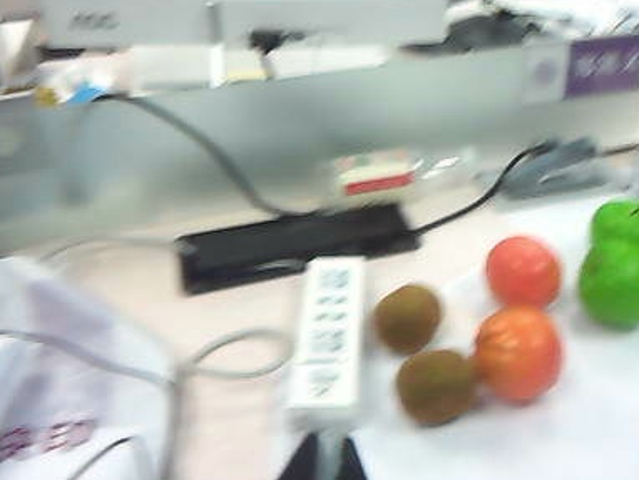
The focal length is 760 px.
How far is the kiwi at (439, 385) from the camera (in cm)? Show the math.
True span ≈ 6.4 cm
Endpoints: (401, 398), (475, 373)
Span in the image = √((475 − 401)² + (398 − 373)²) = 78 px
Distance from the camera = focal length × true span ÷ span in the image = 760 × 6.4 ÷ 78 = 62.4 cm
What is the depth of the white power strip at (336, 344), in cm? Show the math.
True span ≈ 5.8 cm
Endpoints: (297, 342), (362, 346)
Span in the image = √((362 − 297)² + (346 − 342)²) = 65 px
Distance from the camera = focal length × true span ÷ span in the image = 760 × 5.8 ÷ 65 = 67.8 cm
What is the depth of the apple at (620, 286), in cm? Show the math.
True span ≈ 8.1 cm
Endpoints: (613, 327), (628, 241)
Span in the image = √((628 − 613)² + (327 − 241)²) = 87 px
Distance from the camera = focal length × true span ÷ span in the image = 760 × 8.1 ÷ 87 = 70.8 cm
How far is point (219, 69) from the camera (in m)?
1.002
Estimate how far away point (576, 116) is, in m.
1.018
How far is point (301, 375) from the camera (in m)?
0.637
